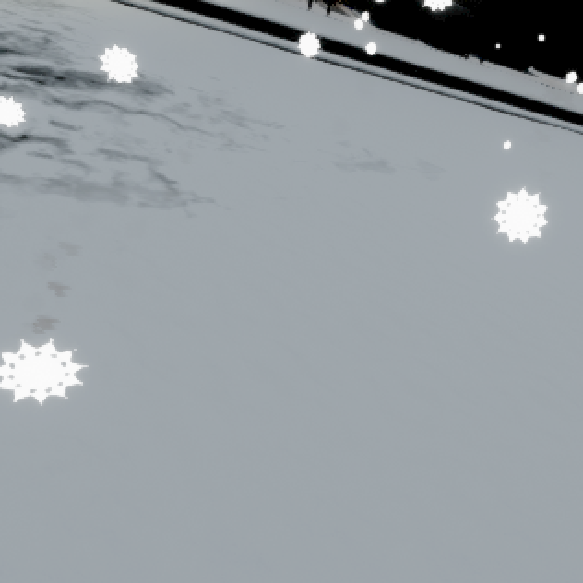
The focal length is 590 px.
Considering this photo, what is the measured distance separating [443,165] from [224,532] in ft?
16.0

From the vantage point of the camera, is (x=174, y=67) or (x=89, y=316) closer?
(x=89, y=316)

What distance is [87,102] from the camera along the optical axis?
15.8 feet

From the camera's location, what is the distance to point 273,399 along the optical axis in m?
2.24

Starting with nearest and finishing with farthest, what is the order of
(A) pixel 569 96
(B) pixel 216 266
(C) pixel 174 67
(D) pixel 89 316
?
1. (D) pixel 89 316
2. (B) pixel 216 266
3. (C) pixel 174 67
4. (A) pixel 569 96

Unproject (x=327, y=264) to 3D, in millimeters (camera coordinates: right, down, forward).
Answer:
(222, -135, 3340)

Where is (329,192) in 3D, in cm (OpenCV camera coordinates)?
(30, -68, 433)

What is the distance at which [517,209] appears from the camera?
155 cm

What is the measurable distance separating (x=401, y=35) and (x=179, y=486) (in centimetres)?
1434

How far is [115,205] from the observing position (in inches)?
135

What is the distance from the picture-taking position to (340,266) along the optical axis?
3.35m

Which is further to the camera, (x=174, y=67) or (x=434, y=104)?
(x=434, y=104)

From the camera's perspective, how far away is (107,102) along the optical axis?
494 cm

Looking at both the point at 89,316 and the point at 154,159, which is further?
the point at 154,159

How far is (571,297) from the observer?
12.1 feet

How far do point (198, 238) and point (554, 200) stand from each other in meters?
3.99

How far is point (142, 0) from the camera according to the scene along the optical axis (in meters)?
8.84

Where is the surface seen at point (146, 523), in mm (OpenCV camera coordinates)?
(-392, 651, 1674)

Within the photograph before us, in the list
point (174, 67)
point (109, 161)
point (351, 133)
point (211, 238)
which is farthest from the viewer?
point (174, 67)

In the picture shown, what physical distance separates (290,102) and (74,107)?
7.87 ft

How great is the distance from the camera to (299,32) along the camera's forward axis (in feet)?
30.5

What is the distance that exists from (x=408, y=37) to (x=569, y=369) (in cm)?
1322

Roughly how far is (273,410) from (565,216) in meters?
4.22
